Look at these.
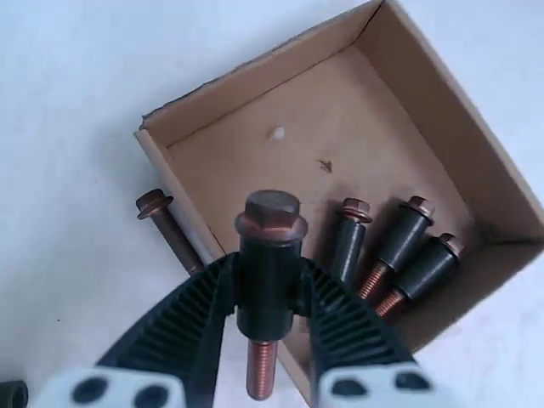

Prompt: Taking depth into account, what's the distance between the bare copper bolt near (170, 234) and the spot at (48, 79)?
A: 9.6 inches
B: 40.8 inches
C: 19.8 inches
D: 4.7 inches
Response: D: 4.7 inches

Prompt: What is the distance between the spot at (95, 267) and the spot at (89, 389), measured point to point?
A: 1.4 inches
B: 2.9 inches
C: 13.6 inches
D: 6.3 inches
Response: D: 6.3 inches

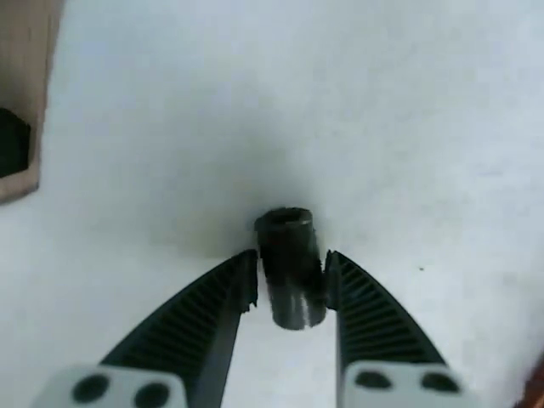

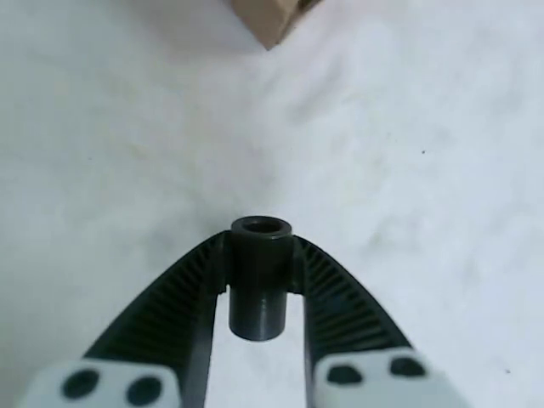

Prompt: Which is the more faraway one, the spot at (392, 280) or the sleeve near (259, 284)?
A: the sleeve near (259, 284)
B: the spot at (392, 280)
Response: B: the spot at (392, 280)

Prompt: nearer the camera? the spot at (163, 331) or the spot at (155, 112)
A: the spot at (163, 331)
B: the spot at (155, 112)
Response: A: the spot at (163, 331)

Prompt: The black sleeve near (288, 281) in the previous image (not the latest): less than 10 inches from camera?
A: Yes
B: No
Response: A: Yes

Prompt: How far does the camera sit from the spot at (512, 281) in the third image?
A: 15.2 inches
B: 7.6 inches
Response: B: 7.6 inches

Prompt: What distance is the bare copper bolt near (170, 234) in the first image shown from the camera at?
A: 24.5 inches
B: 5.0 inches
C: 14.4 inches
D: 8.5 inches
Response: D: 8.5 inches

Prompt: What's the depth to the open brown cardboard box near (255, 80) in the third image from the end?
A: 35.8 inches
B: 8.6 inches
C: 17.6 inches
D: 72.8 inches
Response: B: 8.6 inches

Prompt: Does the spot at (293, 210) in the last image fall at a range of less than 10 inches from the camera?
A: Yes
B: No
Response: A: Yes

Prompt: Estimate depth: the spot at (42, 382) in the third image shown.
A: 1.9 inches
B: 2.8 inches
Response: B: 2.8 inches

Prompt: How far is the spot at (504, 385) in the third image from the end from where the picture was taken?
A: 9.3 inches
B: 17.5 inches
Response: A: 9.3 inches

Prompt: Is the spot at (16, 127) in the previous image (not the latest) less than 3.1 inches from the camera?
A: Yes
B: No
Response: B: No

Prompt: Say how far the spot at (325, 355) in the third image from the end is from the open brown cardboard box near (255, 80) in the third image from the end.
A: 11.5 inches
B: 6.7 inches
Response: B: 6.7 inches

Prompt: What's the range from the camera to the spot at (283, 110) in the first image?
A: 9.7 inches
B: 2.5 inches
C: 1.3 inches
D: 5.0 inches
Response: A: 9.7 inches

